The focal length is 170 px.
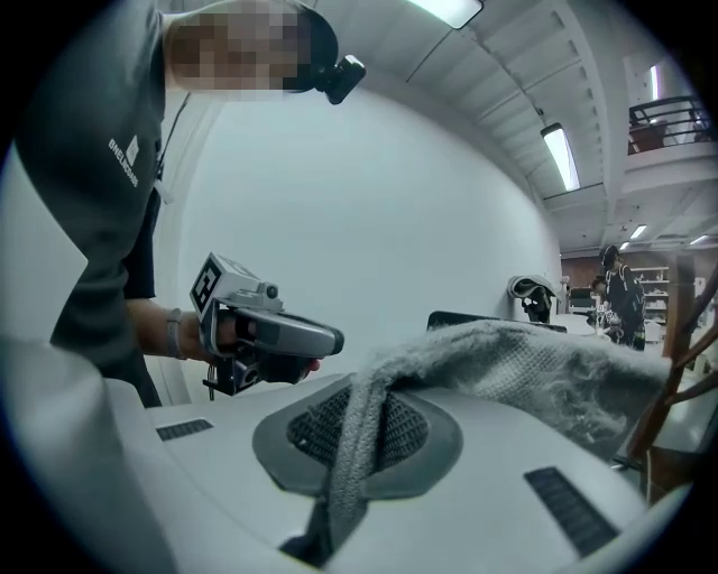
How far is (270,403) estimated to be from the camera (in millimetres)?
62

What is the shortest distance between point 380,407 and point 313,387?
3.9 cm

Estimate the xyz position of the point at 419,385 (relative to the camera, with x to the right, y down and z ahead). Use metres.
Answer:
(0.031, 0.053, 0.085)

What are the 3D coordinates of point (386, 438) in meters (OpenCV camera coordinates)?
(0.014, 0.089, 0.082)

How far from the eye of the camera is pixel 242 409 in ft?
0.17

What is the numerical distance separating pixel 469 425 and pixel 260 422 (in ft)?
0.26

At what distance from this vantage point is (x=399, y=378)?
83mm

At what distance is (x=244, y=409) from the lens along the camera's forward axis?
0.172ft

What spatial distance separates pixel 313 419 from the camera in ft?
0.22

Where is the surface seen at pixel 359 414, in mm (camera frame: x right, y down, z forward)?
(-2, 68, 82)

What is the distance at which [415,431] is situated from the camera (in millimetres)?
64

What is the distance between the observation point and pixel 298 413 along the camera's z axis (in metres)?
0.06

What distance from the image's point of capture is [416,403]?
71mm

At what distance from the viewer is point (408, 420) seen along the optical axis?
69 mm
